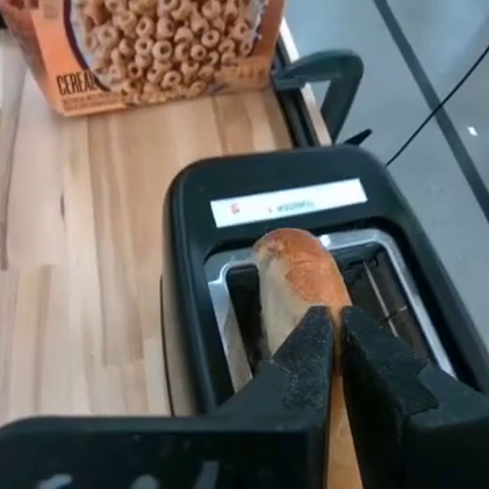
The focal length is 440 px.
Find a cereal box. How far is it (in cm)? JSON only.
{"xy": [120, 53], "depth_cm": 35.6}
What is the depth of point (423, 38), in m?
2.023
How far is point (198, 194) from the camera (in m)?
0.188
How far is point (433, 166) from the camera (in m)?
1.641
